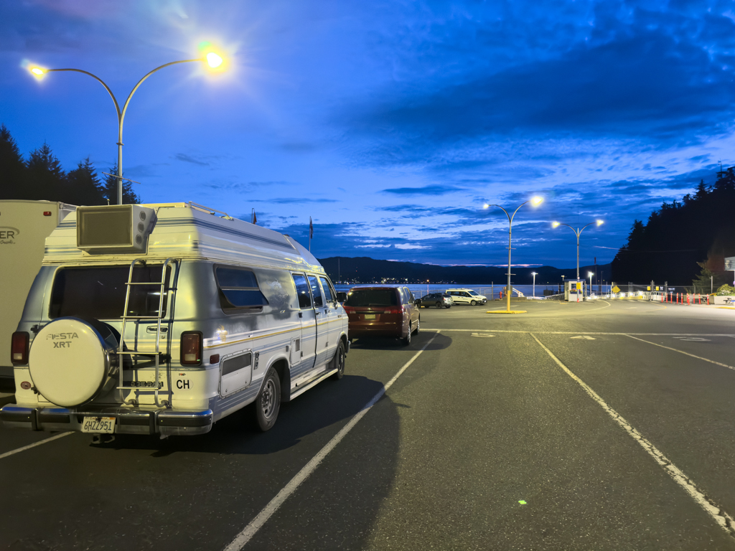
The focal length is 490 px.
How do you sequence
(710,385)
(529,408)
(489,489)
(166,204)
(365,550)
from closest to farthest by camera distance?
(365,550)
(489,489)
(166,204)
(529,408)
(710,385)

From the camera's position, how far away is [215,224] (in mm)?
5211

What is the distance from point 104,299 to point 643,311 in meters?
35.7

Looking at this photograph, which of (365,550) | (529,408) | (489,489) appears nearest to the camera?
(365,550)

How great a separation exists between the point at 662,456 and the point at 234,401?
14.3ft

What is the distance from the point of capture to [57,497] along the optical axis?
399cm

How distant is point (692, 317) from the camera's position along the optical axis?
1065 inches

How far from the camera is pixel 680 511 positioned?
373 centimetres

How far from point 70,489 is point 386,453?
2.86 metres

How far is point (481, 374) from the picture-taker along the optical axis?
9484 mm

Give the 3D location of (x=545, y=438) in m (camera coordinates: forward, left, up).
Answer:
(5.57, -2.03, -1.85)

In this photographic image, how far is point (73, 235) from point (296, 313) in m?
2.81

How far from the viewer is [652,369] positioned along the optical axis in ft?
33.6

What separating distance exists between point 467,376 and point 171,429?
6175 millimetres

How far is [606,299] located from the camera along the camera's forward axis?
2322 inches

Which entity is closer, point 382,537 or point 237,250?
point 382,537

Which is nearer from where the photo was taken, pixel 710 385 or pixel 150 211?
pixel 150 211

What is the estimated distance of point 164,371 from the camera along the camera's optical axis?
4.51 m

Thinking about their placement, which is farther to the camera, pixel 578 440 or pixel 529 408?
pixel 529 408

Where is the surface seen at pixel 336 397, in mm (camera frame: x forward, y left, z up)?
(7594, 484, -1896)

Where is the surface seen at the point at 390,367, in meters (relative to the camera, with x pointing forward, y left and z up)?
(10.45, -0.48, -1.97)

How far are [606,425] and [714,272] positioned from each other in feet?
298

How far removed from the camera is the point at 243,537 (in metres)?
3.35
